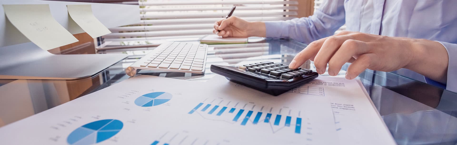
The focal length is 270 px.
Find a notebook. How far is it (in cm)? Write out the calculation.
Location: (221, 40)
Edge pixels: (198, 39), (247, 40)
Span in pixels = √((247 - 198)² + (40 - 39)²) = 49 px
Actual span ≈ 16.3 cm
Depth = focal length · actual span / span in pixels = 270 · 16.3 / 49 = 89.8 cm
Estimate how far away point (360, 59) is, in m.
0.41
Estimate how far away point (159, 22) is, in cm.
124.8
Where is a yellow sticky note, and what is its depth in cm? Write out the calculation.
Location: (86, 21)
Edge pixels: (67, 6), (104, 34)
Span in pixels = √((104 - 67)² + (34 - 6)²) = 46 px
Actual span ≈ 9.4 cm
Depth = focal length · actual span / span in pixels = 270 · 9.4 / 46 = 55.2 cm
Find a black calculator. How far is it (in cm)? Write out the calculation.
Location: (266, 76)
Edge pixels: (211, 70), (318, 75)
Span in pixels = √((318 - 211)² + (75 - 70)²) = 107 px
Actual span ≈ 15.5 cm
Depth = focal length · actual span / span in pixels = 270 · 15.5 / 107 = 39.1 cm
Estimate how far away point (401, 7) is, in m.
0.64
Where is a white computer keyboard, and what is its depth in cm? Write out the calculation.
Location: (172, 58)
Edge pixels: (127, 67), (207, 52)
Span in pixels = √((207 - 127)² + (67 - 52)²) = 81 px
Actual span ≈ 16.1 cm
Depth = focal length · actual span / span in pixels = 270 · 16.1 / 81 = 53.7 cm
